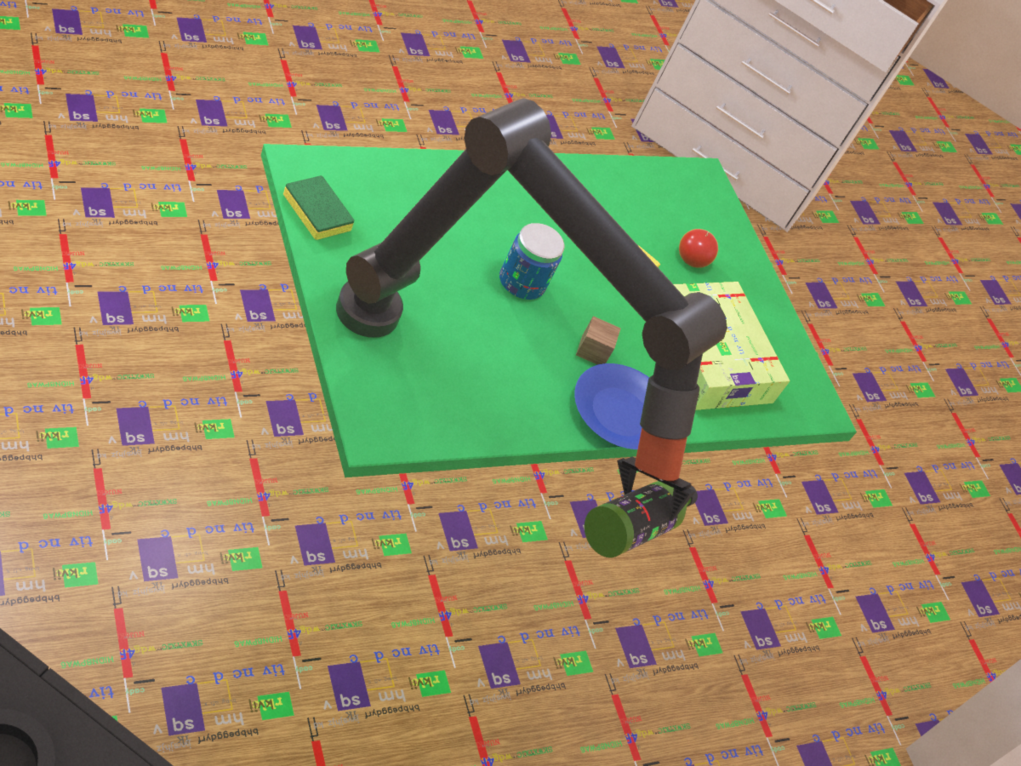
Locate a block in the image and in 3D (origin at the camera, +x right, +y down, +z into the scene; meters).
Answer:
(598, 341), at (0.137, -0.064, 2.153)

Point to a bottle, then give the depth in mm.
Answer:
[632,519], 1767 mm

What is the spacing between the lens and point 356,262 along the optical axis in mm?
1995

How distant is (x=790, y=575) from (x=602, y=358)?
122.3 centimetres

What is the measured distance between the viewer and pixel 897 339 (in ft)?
12.55

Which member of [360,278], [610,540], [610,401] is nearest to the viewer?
[610,540]

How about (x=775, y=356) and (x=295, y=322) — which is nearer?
(x=775, y=356)

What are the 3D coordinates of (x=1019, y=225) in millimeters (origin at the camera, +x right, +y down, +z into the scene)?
(1604, -497, 4358)

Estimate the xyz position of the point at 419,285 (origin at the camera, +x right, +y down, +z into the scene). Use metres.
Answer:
(-0.142, -0.153, 2.173)

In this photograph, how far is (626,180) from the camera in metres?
2.50

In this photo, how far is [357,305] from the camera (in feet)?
6.75

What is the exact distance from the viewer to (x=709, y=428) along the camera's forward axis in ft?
7.16

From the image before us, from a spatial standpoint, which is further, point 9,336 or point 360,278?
point 9,336

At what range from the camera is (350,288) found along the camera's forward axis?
2.07 meters

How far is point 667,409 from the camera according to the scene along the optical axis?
1758 mm

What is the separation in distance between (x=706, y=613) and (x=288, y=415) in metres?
1.01

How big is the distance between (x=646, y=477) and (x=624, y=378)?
1.09 metres

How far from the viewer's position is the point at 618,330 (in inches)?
85.92

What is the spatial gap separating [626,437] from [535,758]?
2.907ft
